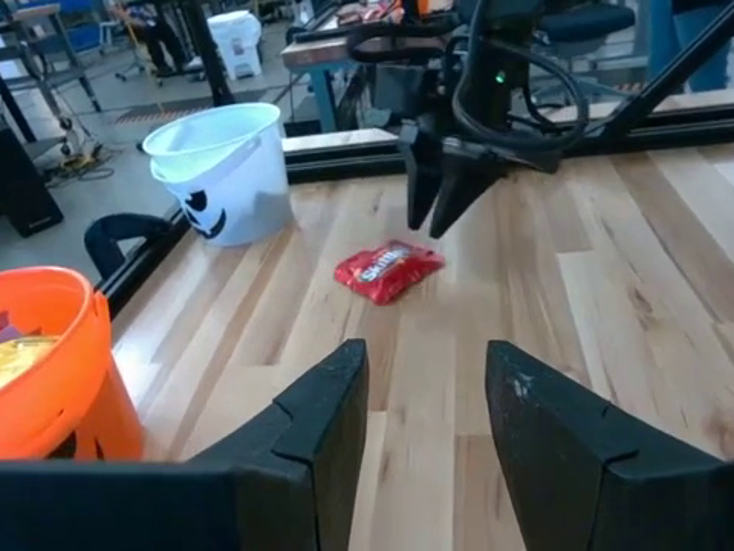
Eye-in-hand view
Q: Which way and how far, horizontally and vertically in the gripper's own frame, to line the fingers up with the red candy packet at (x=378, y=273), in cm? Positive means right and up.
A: (-1.9, -8.8)
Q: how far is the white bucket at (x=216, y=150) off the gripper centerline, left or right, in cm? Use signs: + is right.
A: -17.4
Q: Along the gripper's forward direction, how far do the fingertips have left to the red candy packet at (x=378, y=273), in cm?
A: 31.5
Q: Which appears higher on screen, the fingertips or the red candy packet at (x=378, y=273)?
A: the red candy packet at (x=378, y=273)
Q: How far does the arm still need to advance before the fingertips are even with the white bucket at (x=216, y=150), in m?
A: 0.386
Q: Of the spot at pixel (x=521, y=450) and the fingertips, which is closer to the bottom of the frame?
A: the spot at pixel (x=521, y=450)
